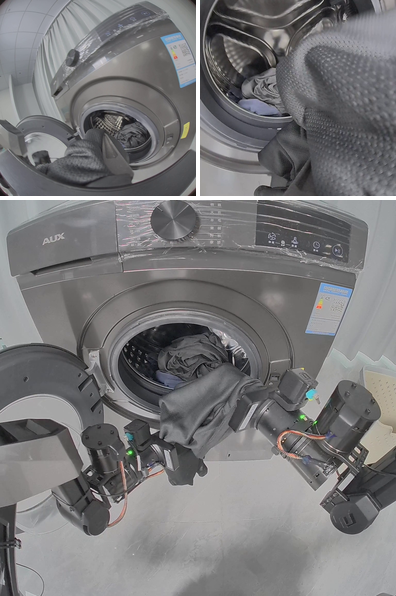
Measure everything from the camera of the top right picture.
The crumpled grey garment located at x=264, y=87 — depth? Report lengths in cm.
31.8 cm.
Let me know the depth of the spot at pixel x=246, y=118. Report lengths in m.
0.245 m.
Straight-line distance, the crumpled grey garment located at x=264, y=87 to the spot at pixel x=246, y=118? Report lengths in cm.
10.2 cm.
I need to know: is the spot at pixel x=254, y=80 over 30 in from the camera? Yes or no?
No.
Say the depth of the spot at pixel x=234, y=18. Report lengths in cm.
32.5 cm.
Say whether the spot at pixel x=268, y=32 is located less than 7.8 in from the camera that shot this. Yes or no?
No.
